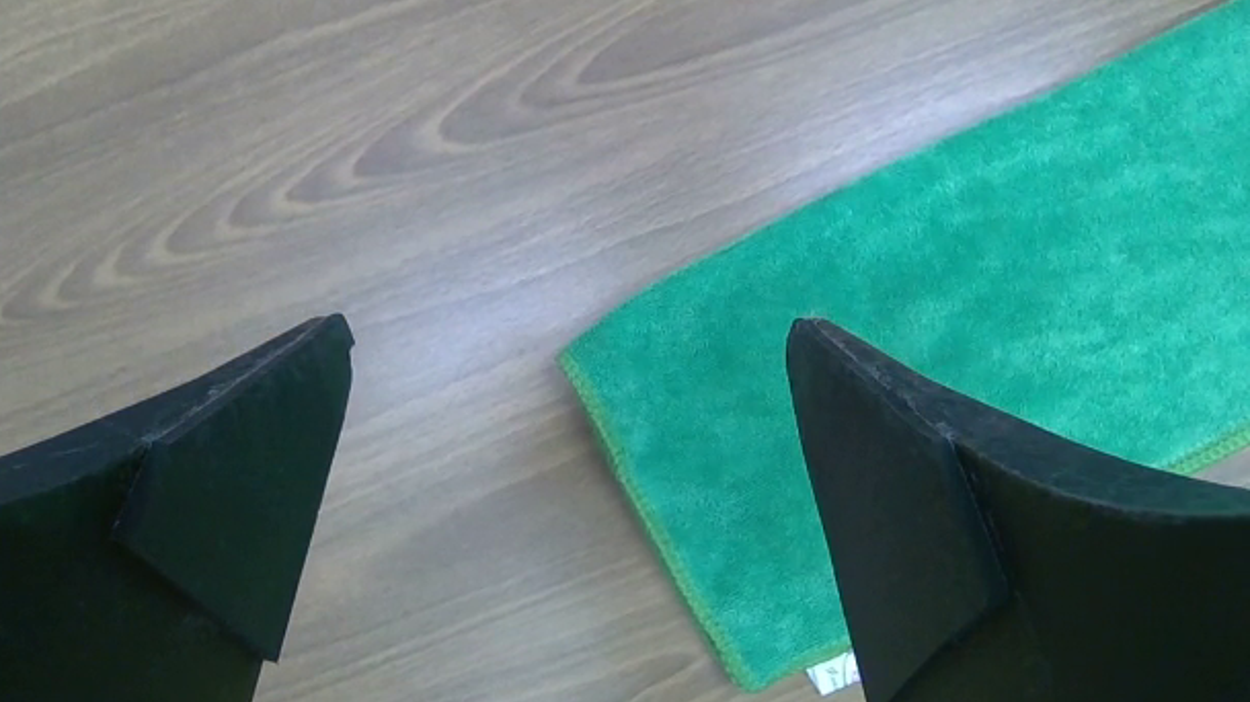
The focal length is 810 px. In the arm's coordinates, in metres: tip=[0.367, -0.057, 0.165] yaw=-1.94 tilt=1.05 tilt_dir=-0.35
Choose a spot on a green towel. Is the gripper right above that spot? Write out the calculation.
Green towel: at (1051, 259)
Going straight down, the gripper lands at: (595, 355)
Offset right in the image ≈ 0.168 m
Offset up in the image ≈ 0.033 m
Image right, in the arm's axes = (cos(yaw), sin(yaw)) = (cos(-1.94), sin(-1.94)) = (-0.361, -0.933)
Image up, in the arm's axes = (-sin(yaw), cos(yaw)) = (0.933, -0.361)
Move = offset right × image right + offset up × image up = 0.168 × (-0.361, -0.933) + 0.033 × (0.933, -0.361) = (-0.030, -0.169) m
New position = tip + move = (0.367, -0.057) + (-0.030, -0.169) = (0.337, -0.226) m
Distance to move = √((-0.030)² + (-0.169)²) = 0.172 m
Lined up (within 0.02 m)? 0.172 ≥ 0.02, so no
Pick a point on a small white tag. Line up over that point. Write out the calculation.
Small white tag: at (836, 674)
Going straight down, the gripper lands at: (595, 355)
Offset right in the image ≈ 0.085 m
Offset up in the image ≈ -0.113 m
Image right, in the arm's axes = (cos(yaw), sin(yaw)) = (cos(-1.94), sin(-1.94)) = (-0.361, -0.933)
Image up, in the arm's axes = (-sin(yaw), cos(yaw)) = (0.933, -0.361)
Move = offset right × image right + offset up × image up = 0.085 × (-0.361, -0.933) + (-0.113) × (0.933, -0.361) = (-0.136, -0.039) m
New position = tip + move = (0.367, -0.057) + (-0.136, -0.039) = (0.231, -0.096) m
Distance to move = √((-0.136)² + (-0.039)²) = 0.141 m
Already lined up (within 0.02 m)? 0.141 ≥ 0.02, so no
